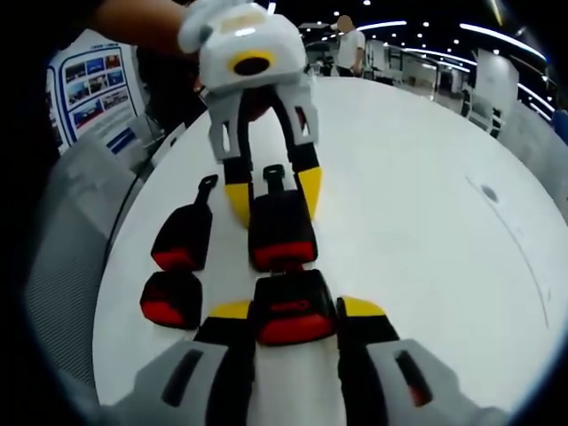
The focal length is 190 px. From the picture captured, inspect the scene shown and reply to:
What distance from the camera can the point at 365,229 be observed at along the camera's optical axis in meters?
0.164

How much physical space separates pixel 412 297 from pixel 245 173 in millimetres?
170

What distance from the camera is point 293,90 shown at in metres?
0.130

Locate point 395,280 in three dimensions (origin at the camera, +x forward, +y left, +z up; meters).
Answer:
(0.126, -0.083, -0.050)

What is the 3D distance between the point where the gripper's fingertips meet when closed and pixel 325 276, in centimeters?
3.1

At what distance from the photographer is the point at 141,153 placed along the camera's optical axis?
1173 mm

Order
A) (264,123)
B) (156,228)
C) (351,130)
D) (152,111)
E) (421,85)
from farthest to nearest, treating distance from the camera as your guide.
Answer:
(421,85) > (152,111) > (264,123) > (351,130) > (156,228)

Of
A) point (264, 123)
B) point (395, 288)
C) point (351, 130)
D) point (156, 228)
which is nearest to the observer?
point (395, 288)

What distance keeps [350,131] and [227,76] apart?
0.287 metres

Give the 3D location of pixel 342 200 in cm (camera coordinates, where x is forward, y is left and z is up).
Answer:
(19.4, -5.5, 1.9)

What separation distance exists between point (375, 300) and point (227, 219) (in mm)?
162

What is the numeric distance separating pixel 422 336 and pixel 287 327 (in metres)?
0.101

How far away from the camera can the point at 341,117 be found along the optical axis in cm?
38.9

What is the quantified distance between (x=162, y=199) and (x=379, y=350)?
1.020ft

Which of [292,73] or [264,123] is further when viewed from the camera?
[264,123]

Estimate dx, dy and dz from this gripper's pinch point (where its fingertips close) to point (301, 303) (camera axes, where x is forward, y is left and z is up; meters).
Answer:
(-0.025, -0.002, 0.011)

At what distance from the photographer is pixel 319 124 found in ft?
1.179

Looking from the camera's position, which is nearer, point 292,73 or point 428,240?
point 292,73

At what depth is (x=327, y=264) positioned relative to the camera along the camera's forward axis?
145 millimetres

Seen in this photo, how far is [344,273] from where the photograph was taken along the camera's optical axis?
0.137m

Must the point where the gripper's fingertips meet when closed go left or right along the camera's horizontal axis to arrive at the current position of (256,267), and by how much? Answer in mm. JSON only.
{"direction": "left", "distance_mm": 31}

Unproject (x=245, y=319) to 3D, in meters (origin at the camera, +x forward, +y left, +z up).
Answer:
(0.081, 0.022, -0.051)

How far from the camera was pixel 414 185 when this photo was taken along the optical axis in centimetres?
20.0

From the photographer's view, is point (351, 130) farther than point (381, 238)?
Yes

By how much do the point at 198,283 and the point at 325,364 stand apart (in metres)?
0.114

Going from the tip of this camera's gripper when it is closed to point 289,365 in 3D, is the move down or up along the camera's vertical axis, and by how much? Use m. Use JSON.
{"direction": "down", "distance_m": 0.035}

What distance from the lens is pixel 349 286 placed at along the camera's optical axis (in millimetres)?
130
